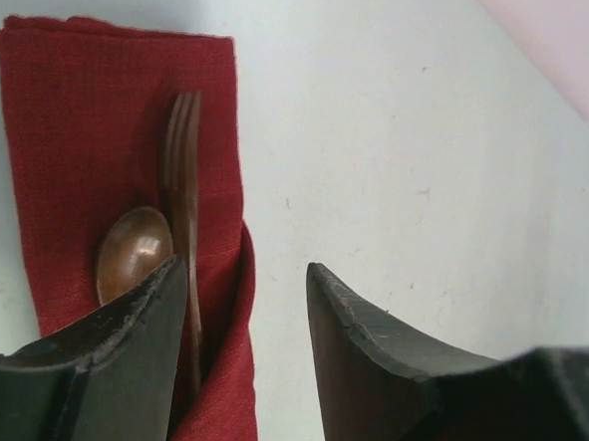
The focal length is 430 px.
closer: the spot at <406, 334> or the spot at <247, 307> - The spot at <406, 334>
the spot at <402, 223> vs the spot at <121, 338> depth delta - 9.4 in
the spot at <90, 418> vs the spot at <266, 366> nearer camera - The spot at <90, 418>
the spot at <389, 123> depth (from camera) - 11.8 in
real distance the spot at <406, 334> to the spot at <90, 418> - 2.3 in
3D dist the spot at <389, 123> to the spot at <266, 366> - 7.0 in
